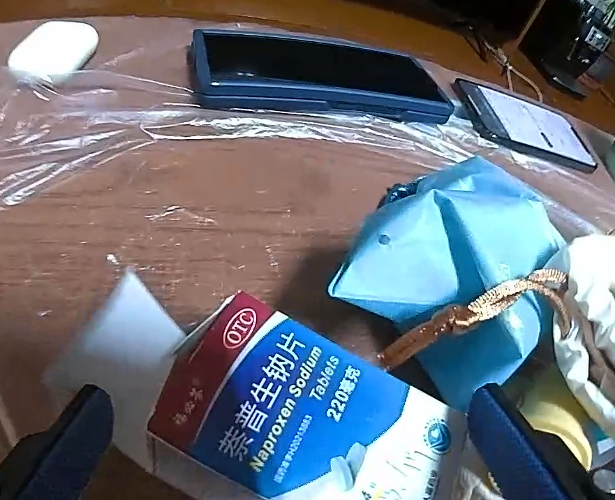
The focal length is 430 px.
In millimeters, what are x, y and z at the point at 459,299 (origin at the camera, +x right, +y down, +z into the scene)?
(46, 15, 123)

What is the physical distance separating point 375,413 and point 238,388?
0.034 m

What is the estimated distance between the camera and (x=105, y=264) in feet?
0.485

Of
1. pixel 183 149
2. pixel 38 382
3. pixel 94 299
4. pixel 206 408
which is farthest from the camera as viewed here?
pixel 183 149

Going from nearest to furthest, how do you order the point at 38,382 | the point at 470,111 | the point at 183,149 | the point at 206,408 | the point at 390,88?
the point at 206,408
the point at 38,382
the point at 183,149
the point at 390,88
the point at 470,111

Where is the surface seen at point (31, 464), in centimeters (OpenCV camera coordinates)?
(-5.4, 4.1, 6.3)

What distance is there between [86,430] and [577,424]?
0.141 meters

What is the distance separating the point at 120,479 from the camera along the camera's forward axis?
4.28 inches

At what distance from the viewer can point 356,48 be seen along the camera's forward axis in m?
0.259

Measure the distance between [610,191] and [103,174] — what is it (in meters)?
0.382

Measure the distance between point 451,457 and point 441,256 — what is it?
2.26 inches

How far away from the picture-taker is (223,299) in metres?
0.154

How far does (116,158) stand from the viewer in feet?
0.578

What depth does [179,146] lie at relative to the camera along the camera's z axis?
0.189 metres

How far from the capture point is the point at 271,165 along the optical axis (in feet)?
0.652

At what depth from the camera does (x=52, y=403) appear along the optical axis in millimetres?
114

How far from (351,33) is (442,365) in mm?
1010

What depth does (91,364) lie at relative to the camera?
0.126 metres

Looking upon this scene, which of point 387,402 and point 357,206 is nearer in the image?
point 387,402

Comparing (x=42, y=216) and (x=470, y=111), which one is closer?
(x=42, y=216)

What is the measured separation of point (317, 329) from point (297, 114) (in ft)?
0.394

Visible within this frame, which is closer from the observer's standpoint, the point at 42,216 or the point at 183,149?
the point at 42,216

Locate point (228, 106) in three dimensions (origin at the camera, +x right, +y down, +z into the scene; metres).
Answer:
(-0.039, -0.073, 0.207)
